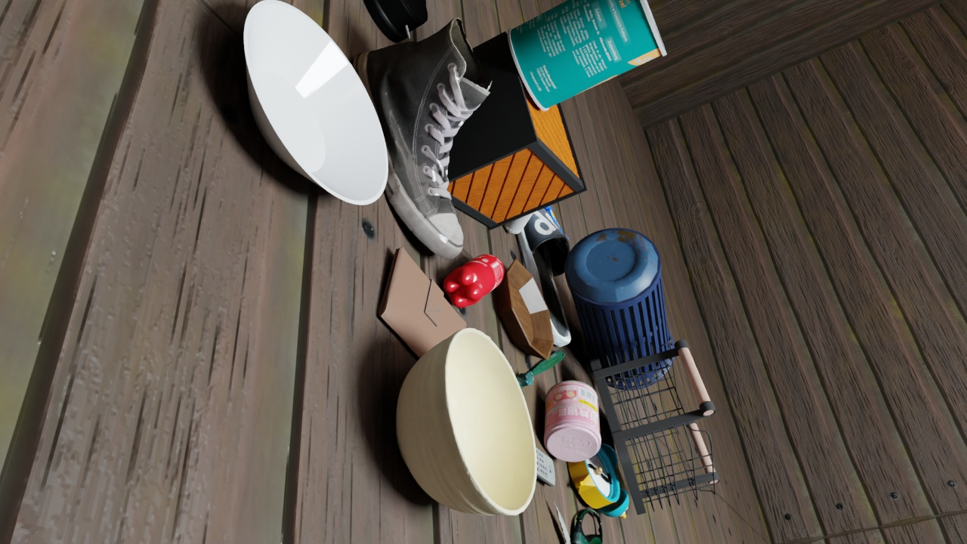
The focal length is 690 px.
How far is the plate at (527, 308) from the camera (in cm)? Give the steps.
Endpoints: (507, 268), (548, 357)
True size ≈ 12.5 cm
Apparent size = √((548 - 507)² + (357 - 268)²) = 98 px
Distance from the camera = focal length × true size / apparent size = 690 × 12.5 / 98 = 88.0 cm
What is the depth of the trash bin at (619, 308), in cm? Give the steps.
Endpoints: (604, 229), (642, 387)
True size ≈ 23.7 cm
Apparent size = √((642 - 604)² + (387 - 229)²) = 163 px
Distance from the camera = focal length × true size / apparent size = 690 × 23.7 / 163 = 100.3 cm
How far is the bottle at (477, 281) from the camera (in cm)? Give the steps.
Endpoints: (446, 296), (503, 263)
True size ≈ 7.3 cm
Apparent size = √((503 - 446)² + (296 - 263)²) = 66 px
Distance from the camera = focal length × true size / apparent size = 690 × 7.3 / 66 = 76.3 cm
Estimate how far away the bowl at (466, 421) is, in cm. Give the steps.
Endpoints: (469, 327), (469, 513)
True size ≈ 15.2 cm
Apparent size = 513 - 327 = 186 px
Distance from the camera = focal length × true size / apparent size = 690 × 15.2 / 186 = 56.4 cm
